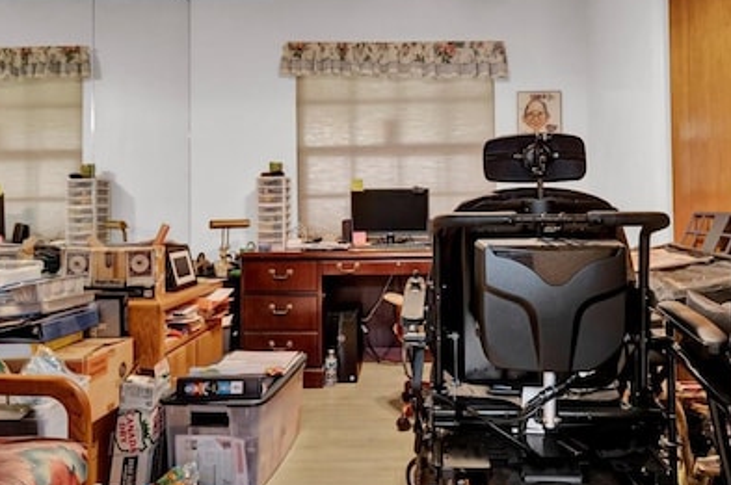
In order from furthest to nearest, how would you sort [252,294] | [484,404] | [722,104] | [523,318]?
1. [252,294]
2. [722,104]
3. [484,404]
4. [523,318]

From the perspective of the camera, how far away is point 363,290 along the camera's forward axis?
4.39m

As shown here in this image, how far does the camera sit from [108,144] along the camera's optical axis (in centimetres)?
373

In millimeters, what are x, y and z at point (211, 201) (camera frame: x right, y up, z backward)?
(-1124, 306, -4389)

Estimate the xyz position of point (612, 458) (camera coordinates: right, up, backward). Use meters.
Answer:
(0.55, -0.48, -1.31)

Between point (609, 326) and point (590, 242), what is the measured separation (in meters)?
0.18

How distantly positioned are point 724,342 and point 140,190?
3.73 meters

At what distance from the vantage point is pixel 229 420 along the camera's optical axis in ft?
7.53

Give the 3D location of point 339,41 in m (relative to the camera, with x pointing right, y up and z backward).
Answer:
(-0.18, 1.47, -4.26)

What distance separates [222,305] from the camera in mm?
3463

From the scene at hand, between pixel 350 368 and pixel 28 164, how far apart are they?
2126 millimetres

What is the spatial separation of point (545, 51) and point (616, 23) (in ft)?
2.11

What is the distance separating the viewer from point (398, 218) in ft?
13.7

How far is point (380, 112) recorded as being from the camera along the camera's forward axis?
4.29m

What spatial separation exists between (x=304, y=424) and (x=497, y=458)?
6.05ft

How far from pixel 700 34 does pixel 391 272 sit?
2.10 metres

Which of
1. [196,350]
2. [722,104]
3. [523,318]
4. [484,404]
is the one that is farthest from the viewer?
[196,350]

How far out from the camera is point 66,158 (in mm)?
3283

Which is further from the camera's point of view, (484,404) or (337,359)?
(337,359)

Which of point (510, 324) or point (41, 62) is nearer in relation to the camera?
point (510, 324)

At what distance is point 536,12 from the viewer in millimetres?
4181

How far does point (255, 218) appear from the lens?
4374 mm

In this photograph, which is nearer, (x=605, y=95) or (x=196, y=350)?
(x=196, y=350)
